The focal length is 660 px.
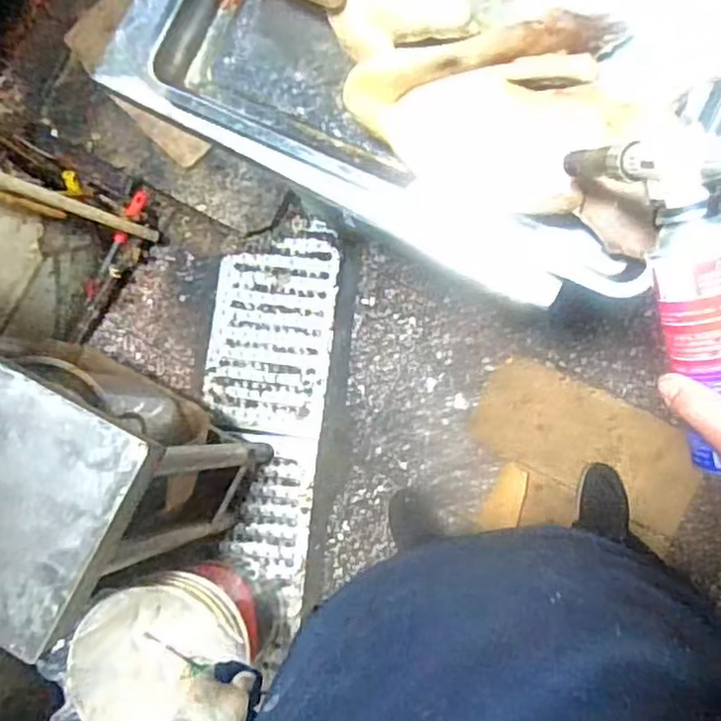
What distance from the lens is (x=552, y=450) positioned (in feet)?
4.53

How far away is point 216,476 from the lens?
1332mm

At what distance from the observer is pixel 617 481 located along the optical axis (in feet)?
4.39

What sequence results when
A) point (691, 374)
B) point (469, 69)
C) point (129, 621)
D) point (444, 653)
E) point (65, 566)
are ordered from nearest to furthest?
point (444, 653) → point (691, 374) → point (469, 69) → point (65, 566) → point (129, 621)

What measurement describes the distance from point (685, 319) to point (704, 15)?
0.46m

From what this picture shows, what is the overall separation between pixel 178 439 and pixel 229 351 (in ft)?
1.14

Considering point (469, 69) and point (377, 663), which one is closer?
point (377, 663)

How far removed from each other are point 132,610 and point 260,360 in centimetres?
57.9

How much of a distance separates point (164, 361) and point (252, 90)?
949 mm

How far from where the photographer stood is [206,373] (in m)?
1.58

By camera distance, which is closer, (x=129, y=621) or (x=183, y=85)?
(x=183, y=85)

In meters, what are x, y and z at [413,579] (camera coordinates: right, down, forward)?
(0.036, 0.135, 0.399)

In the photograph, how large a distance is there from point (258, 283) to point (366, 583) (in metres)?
1.22

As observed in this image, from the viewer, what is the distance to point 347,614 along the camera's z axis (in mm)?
400

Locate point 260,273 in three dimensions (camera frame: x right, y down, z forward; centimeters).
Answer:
(-21.8, -19.9, 159.0)

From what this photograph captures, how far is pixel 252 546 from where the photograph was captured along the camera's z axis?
151.7 cm

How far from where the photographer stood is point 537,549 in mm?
403

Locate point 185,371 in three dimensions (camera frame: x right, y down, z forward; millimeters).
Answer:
(-390, 30, 1599)

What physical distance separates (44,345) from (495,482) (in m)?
0.97

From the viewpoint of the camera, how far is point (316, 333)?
1.54 metres

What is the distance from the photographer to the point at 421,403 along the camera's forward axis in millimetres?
1457

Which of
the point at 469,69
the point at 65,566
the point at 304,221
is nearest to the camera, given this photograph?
the point at 469,69

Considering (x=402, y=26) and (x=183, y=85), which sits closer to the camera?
(x=402, y=26)
